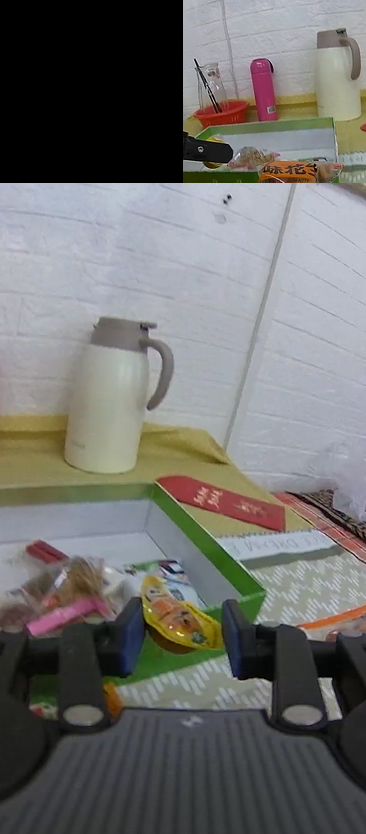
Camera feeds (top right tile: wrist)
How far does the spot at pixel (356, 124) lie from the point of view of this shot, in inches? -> Close to 24.4in.
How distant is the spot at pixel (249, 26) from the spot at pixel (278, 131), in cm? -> I'd say 45.3cm.
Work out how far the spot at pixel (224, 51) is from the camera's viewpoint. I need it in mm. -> I'd estimate 856mm.
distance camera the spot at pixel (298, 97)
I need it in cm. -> It's roughly 80.7cm from the lens.
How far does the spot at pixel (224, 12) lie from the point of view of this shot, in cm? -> Estimated at 82.8cm.
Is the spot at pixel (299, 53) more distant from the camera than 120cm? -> No
